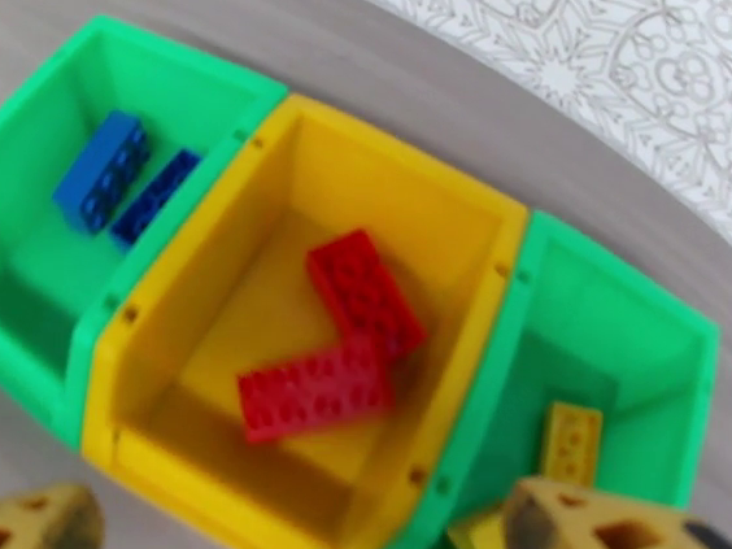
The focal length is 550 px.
To keep the blue brick seen at (116,152) from colliding with the small yellow plastic brick seen at (574,426), which sideways direction in the image should it not be moved, left or right? Format: JSON
Answer:
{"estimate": "right"}
In a coordinate system for this image where y increases upward, would the small yellow plastic brick seen at (574,426) get a higher y value than the blue brick seen at (116,152)? Format: JSON
Answer:
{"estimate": "no"}
A card covers exactly one half of the image, left or right. Which half must it be if the small yellow plastic brick seen at (574,426) is hidden? Format: JSON
Answer:
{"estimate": "right"}
